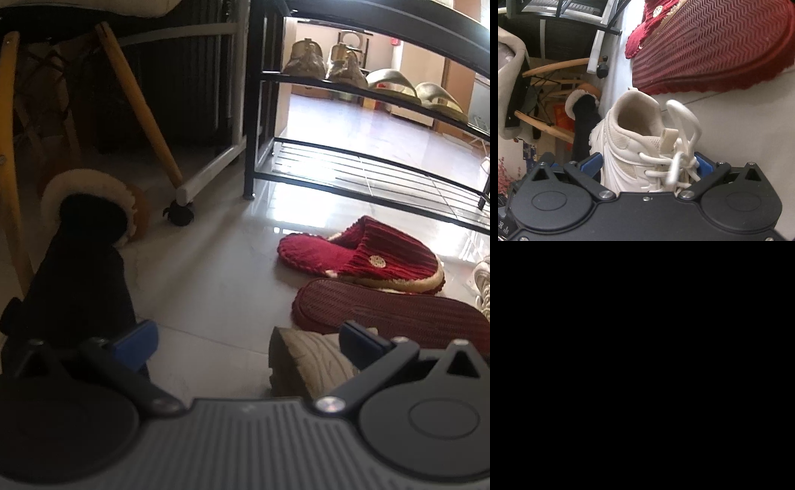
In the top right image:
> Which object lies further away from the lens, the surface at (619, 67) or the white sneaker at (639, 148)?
The surface at (619, 67).
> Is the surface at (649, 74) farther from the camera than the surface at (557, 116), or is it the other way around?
The surface at (557, 116).
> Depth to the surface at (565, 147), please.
127.1 cm.
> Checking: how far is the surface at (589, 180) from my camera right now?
6.7 cm.
